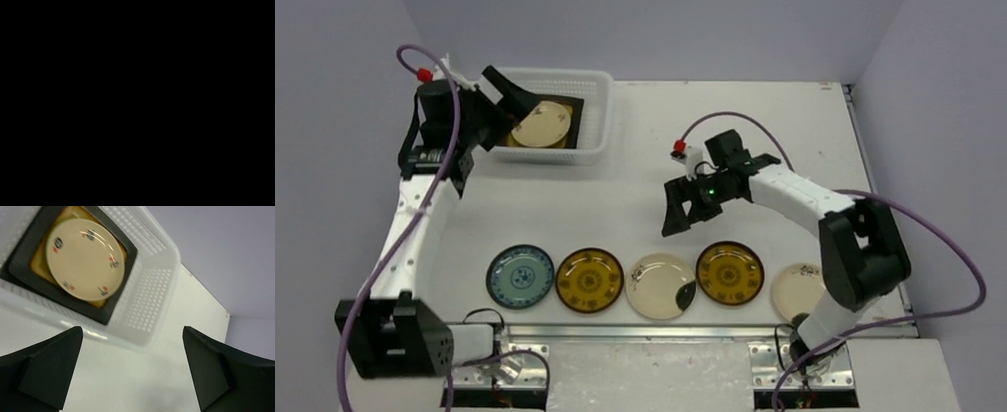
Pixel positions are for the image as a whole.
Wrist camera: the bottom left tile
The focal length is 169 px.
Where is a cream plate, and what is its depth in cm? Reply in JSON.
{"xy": [85, 258], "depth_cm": 30.8}
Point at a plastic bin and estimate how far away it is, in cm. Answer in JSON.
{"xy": [150, 301], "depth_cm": 40.3}
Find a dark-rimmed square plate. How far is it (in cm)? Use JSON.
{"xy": [127, 262], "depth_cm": 38.3}
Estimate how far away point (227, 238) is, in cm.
42.7
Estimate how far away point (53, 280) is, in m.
0.28
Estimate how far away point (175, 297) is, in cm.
57.5
